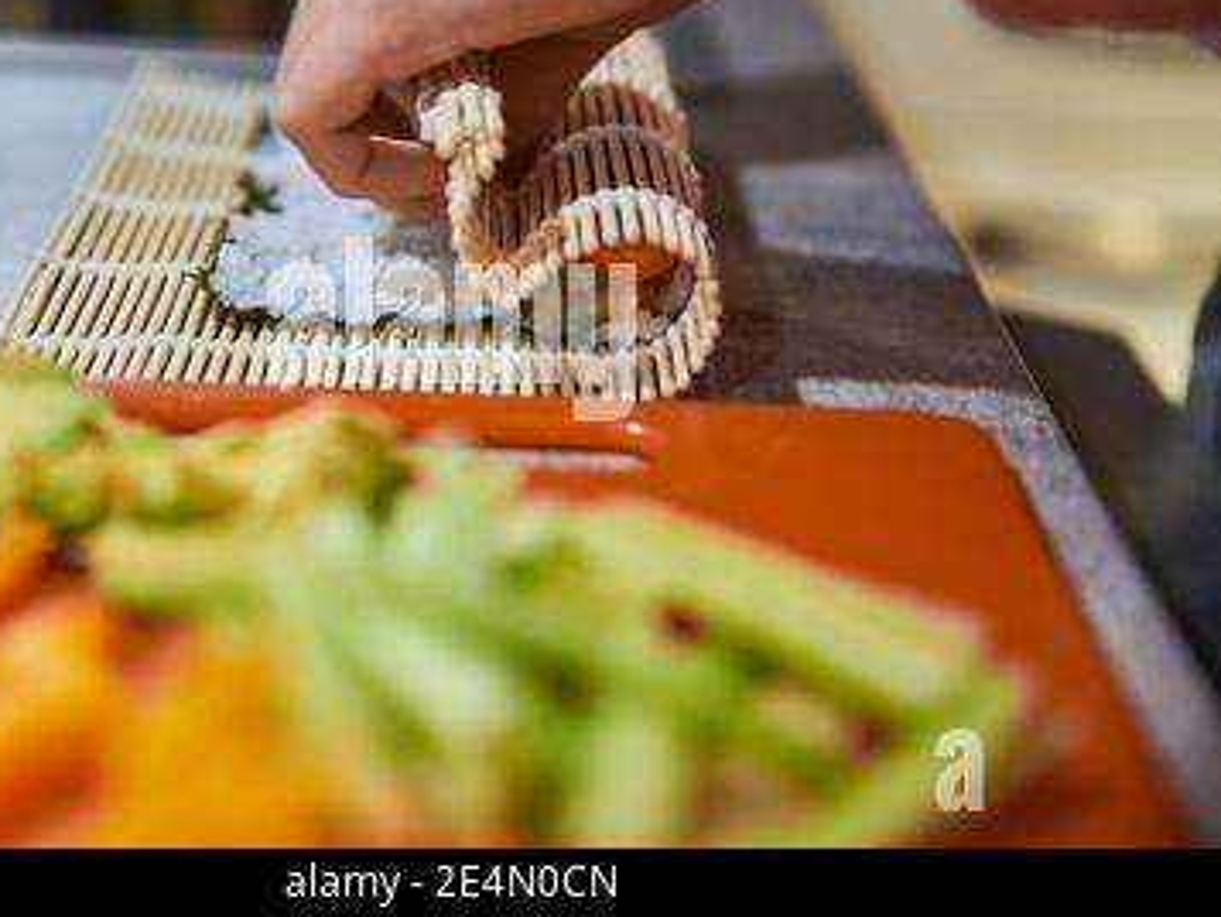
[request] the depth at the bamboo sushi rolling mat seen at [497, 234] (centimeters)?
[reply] 78.0 cm
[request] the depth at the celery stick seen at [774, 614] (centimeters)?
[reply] 60.8 cm
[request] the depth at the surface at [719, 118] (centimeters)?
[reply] 99.5 cm
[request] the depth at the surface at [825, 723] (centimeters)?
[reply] 59.3 cm
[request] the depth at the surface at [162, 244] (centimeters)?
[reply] 83.5 cm
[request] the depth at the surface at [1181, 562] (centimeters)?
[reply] 74.5 cm
